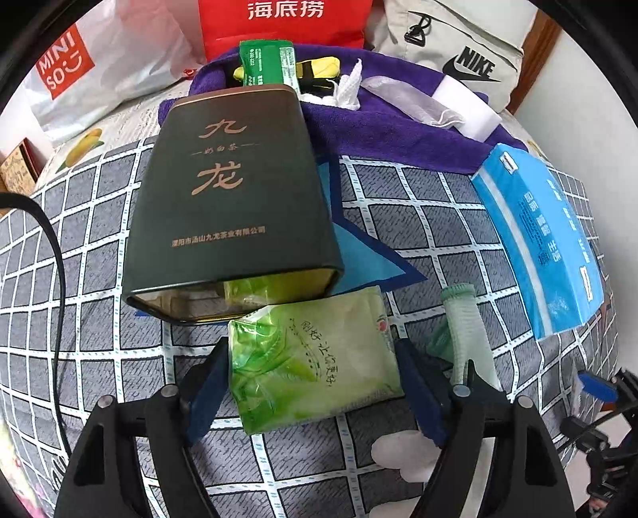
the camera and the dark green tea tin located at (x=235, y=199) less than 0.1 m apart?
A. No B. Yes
B
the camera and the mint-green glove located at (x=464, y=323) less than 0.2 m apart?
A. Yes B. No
A
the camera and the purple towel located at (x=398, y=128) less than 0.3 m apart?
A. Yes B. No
A
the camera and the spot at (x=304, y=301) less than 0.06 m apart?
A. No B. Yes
A
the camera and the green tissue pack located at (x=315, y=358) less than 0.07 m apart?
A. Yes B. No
B
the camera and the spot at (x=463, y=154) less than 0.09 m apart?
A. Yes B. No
B
